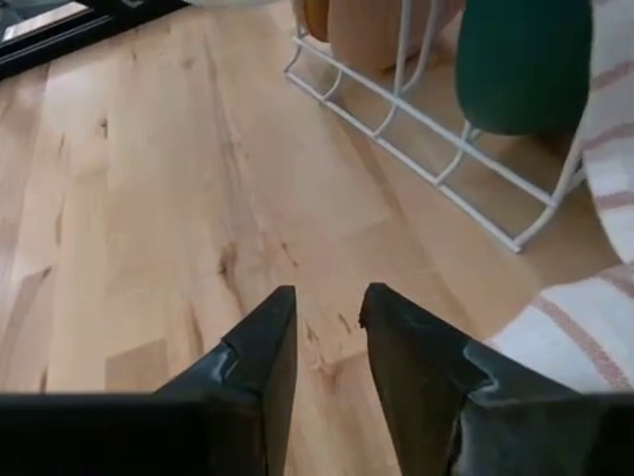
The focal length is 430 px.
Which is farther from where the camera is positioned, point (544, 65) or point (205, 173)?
point (205, 173)

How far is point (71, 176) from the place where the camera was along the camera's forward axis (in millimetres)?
412

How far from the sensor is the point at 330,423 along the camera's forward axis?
0.772 feet

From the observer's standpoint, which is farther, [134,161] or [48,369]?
[134,161]

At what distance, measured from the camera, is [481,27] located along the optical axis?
8.60 inches

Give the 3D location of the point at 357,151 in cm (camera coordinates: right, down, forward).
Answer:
(3.2, -7.1, 35.4)

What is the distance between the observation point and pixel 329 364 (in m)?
0.255

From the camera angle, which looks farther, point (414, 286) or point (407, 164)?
point (407, 164)

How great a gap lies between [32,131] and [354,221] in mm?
412

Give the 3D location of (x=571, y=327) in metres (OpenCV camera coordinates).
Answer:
(0.107, 0.038, 0.188)

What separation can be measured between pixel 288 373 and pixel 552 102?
23.8 cm

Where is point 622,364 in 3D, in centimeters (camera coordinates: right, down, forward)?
(11.9, 4.9, 17.4)

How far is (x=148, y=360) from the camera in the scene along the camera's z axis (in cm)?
27.7

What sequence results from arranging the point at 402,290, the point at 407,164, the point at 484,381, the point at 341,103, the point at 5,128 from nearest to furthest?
the point at 484,381 < the point at 402,290 < the point at 407,164 < the point at 341,103 < the point at 5,128

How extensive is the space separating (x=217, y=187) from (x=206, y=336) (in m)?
0.136

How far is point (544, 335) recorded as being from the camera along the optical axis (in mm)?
188

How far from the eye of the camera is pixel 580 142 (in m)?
0.200

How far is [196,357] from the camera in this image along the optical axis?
0.894 feet

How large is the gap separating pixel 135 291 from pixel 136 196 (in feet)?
0.337

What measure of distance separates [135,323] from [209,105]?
9.55 inches

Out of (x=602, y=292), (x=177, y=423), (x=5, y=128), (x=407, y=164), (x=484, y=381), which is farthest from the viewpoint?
(x=5, y=128)

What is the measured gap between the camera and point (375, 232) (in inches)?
11.95

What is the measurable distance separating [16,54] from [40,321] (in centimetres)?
47.0
